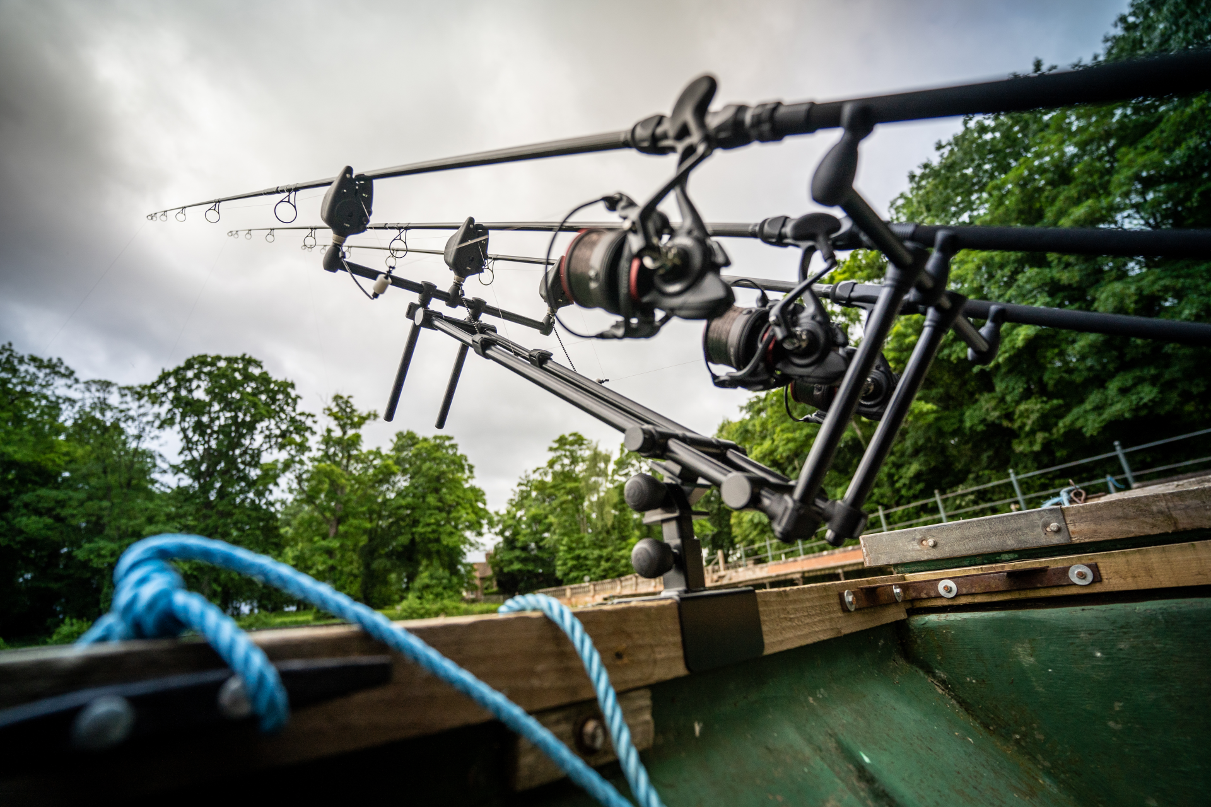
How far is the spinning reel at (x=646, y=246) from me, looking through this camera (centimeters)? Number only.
40.7
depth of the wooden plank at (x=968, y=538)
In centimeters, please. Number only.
67.1
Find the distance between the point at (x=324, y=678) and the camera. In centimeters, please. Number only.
22.4
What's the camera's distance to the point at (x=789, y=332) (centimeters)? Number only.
48.3
